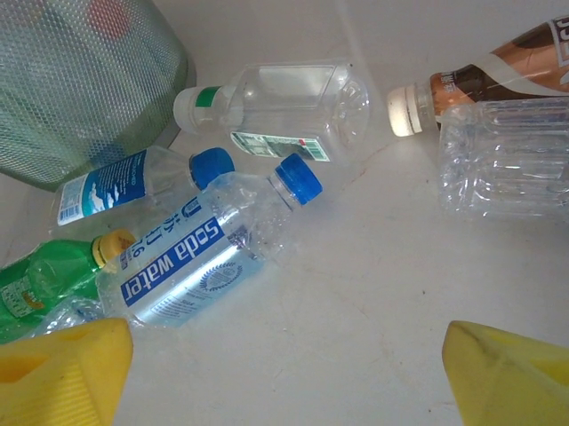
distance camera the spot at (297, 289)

0.236 m or so.

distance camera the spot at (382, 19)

0.299 m or so.

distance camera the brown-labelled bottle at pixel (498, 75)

0.193 m or so.

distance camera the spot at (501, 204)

0.170 m or so.

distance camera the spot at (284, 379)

0.217 m or so.

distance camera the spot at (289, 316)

0.231 m or so.

